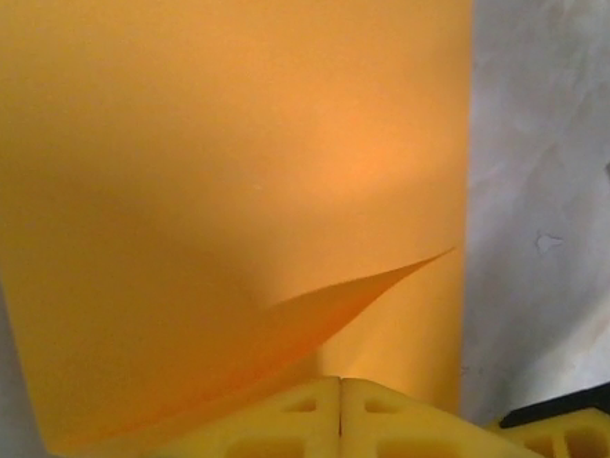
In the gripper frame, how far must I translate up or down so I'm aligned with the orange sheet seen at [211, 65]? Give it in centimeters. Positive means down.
-5.5
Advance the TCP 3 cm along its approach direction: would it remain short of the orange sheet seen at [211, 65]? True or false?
false
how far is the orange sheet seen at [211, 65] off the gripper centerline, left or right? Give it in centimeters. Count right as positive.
-2.1
